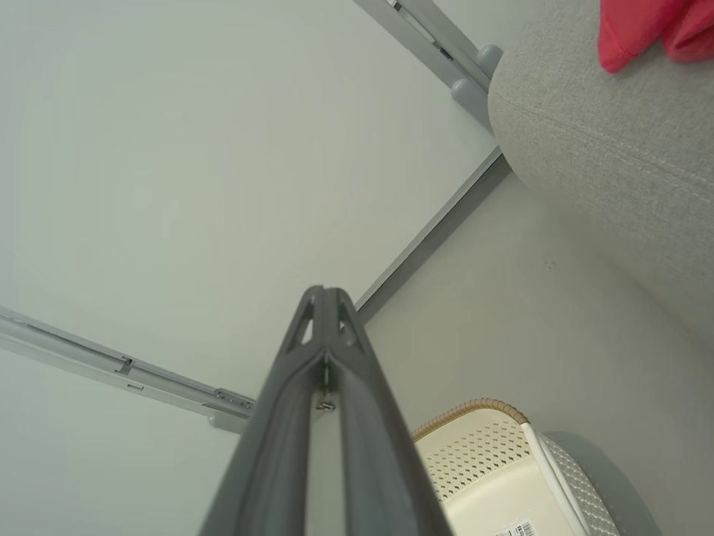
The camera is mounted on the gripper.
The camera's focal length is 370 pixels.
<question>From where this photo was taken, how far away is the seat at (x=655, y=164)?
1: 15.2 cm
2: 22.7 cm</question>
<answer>2</answer>
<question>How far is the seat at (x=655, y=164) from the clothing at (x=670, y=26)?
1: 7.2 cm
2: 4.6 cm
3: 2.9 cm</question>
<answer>1</answer>
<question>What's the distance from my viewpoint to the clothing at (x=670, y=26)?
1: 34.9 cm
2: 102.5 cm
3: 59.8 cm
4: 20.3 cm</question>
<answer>4</answer>
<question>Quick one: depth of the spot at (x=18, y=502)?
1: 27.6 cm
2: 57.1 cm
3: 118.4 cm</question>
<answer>2</answer>
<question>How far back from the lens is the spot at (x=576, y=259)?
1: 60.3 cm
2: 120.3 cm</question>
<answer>1</answer>
